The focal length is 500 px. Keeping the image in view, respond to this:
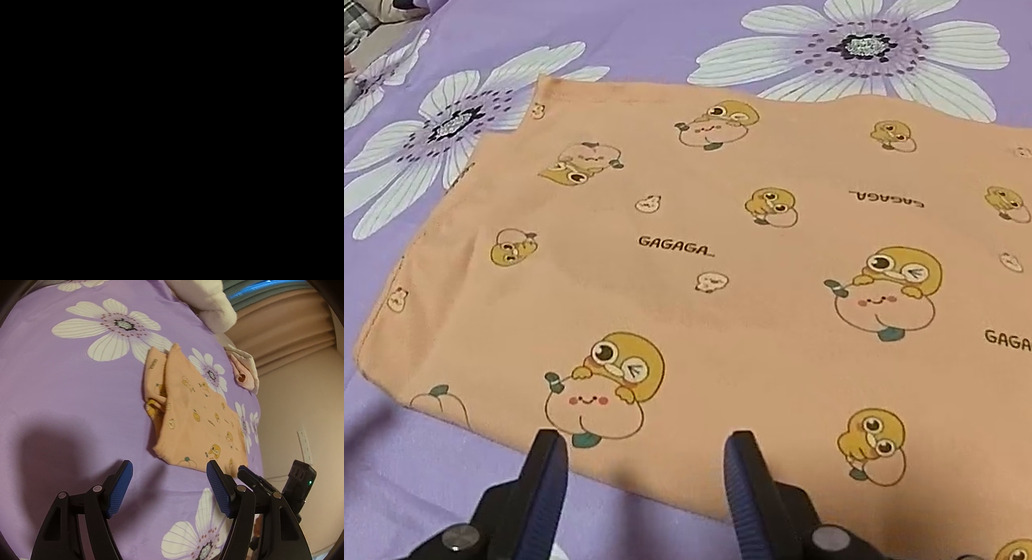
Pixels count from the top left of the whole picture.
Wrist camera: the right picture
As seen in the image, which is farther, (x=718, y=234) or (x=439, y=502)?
(x=718, y=234)

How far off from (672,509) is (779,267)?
0.337ft

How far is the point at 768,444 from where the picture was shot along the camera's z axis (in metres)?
0.155

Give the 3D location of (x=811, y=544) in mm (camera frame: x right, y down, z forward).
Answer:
(22, 45, 74)

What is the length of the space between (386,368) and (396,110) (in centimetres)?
36.2

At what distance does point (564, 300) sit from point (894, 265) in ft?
0.452

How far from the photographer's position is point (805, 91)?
309 mm

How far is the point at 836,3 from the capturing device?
0.385m

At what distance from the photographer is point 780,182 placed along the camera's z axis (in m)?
0.234

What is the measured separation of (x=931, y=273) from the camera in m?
0.184

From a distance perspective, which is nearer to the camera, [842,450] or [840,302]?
[842,450]

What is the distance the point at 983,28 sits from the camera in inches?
12.65

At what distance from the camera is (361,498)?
0.562 feet

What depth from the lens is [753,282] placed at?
19.6 cm

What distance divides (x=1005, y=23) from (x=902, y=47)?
0.117 meters

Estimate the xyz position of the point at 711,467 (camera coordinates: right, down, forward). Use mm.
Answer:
(8, 63, 158)

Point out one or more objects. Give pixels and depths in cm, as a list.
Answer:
- small peach garment [777, 309]: 18.5 cm

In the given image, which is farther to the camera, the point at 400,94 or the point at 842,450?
the point at 400,94
